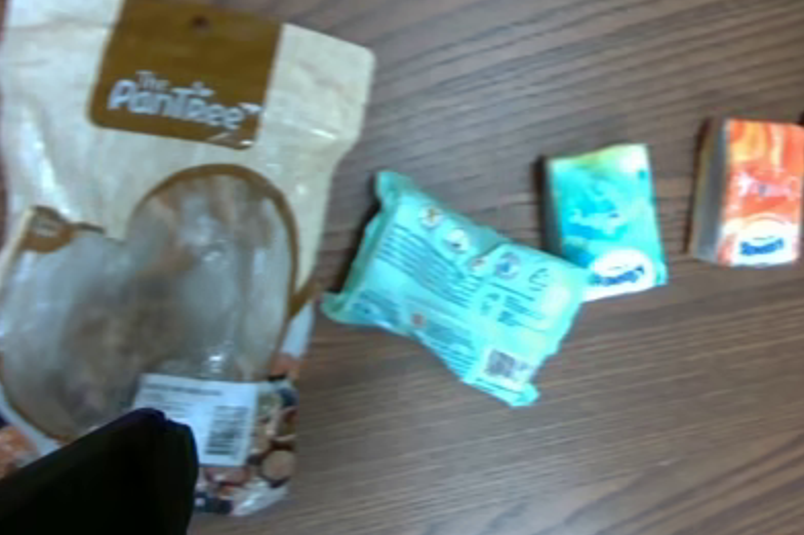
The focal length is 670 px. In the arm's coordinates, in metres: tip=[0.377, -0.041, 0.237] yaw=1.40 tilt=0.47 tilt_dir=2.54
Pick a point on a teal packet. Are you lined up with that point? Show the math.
Teal packet: at (452, 285)
Spot straight below the gripper: (398, 274)
Gap right in the picture ≈ 0.026 m
Gap up in the picture ≈ -0.008 m
Picture right, in the arm's axes = (cos(yaw), sin(yaw)) = (cos(1.40), sin(1.40)) = (0.170, 0.985)
Picture up, in the arm's axes = (-sin(yaw), cos(yaw)) = (-0.985, 0.170)
Move = gap right × picture right + gap up × picture up = 0.026 × (0.170, 0.985) + (-0.008) × (-0.985, 0.170) = (0.012, 0.024) m
Target = tip + move = (0.377, -0.041) + (0.012, 0.024) = (0.389, -0.017) m
Distance to move = √(0.012² + 0.024²) = 0.027 m
Lined up (within 0.02 m)? 0.027 ≥ 0.02, so no
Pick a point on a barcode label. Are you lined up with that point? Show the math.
Barcode label: at (206, 404)
Spot straight below the gripper: (398, 274)
Gap right in the picture ≈ -0.083 m
Gap up in the picture ≈ -0.057 m
Picture right, in the arm's axes = (cos(yaw), sin(yaw)) = (cos(1.40), sin(1.40)) = (0.170, 0.985)
Picture up, in the arm's axes = (-sin(yaw), cos(yaw)) = (-0.985, 0.170)
Move = gap right × picture right + gap up × picture up = -0.083 × (0.170, 0.985) + (-0.057) × (-0.985, 0.170) = (0.042, -0.091) m
Target = tip + move = (0.377, -0.041) + (0.042, -0.091) = (0.419, -0.132) m
Distance to move = √(0.042² + (-0.091)²) = 0.100 m
Lined up (within 0.02 m)? 0.100 ≥ 0.02, so no
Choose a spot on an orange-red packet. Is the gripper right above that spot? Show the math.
Orange-red packet: at (745, 234)
Spot straight below the gripper: (398, 274)
Gap right in the picture ≈ 0.176 m
Gap up in the picture ≈ 0.017 m
Picture right, in the arm's axes = (cos(yaw), sin(yaw)) = (cos(1.40), sin(1.40)) = (0.170, 0.985)
Picture up, in the arm's axes = (-sin(yaw), cos(yaw)) = (-0.985, 0.170)
Move = gap right × picture right + gap up × picture up = 0.176 × (0.170, 0.985) + 0.017 × (-0.985, 0.170) = (0.013, 0.176) m
Target = tip + move = (0.377, -0.041) + (0.013, 0.176) = (0.390, 0.135) m
Distance to move = √(0.013² + 0.176²) = 0.176 m
Lined up (within 0.02 m)? 0.176 ≥ 0.02, so no
